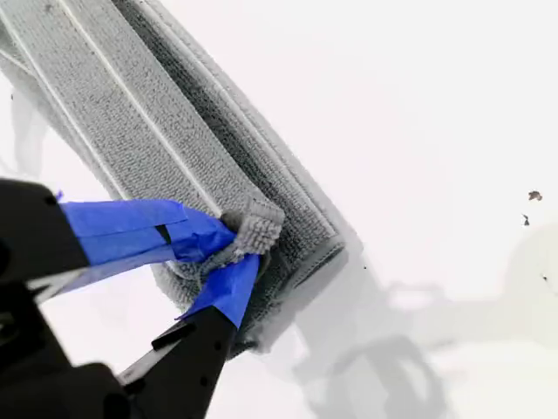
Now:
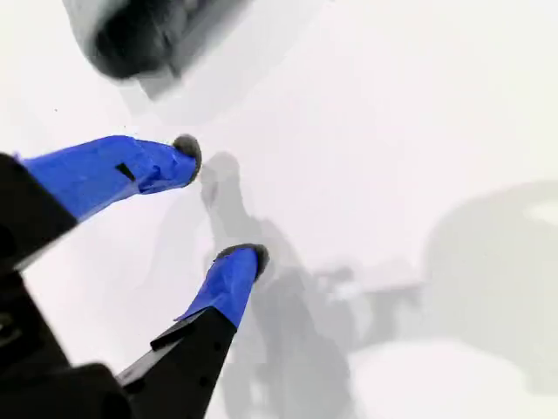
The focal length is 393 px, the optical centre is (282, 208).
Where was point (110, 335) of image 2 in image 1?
out of view
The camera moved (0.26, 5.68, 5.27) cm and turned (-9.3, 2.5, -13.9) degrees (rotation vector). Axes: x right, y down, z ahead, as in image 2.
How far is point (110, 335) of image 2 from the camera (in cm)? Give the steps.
Match in image 1: out of view, so can't triangulate
Depth by eye: about 16.2 cm
